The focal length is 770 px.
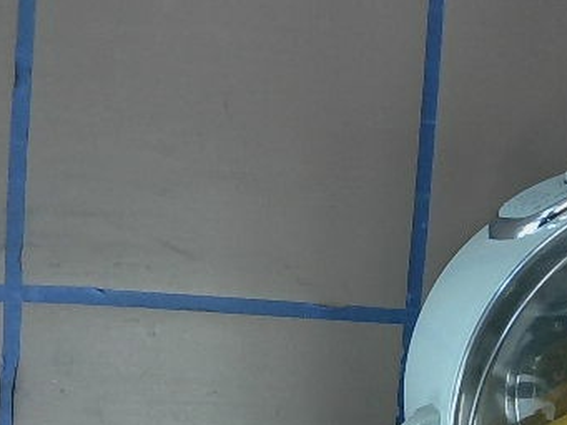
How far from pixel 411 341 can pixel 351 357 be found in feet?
0.155

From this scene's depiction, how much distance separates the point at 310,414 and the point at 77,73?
0.246 meters

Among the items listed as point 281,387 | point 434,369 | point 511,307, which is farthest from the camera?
point 281,387

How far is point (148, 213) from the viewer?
47.0 centimetres

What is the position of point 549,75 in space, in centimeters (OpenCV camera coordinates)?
(16.4, -8.5, 47.0)

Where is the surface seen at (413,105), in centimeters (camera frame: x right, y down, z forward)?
(7.9, -6.5, 47.0)

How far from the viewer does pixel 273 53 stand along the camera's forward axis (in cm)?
47.1

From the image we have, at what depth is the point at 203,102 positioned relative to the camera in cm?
47.1

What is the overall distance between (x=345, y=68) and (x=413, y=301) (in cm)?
14.8

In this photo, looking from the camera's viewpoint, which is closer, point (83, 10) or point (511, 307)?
point (511, 307)

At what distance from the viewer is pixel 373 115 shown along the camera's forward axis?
0.470m

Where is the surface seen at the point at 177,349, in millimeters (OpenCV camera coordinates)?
(-64, 83, 468)

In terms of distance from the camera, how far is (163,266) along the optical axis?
469 mm

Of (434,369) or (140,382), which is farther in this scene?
(140,382)

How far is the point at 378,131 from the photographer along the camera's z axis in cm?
47.0

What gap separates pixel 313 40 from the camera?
471mm

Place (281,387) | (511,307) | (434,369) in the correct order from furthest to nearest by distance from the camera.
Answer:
(281,387)
(434,369)
(511,307)

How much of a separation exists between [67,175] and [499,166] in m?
0.260

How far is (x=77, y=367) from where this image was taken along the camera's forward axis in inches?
18.43

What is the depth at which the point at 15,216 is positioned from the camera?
470mm

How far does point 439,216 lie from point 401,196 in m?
0.027

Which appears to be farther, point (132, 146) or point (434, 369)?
point (132, 146)
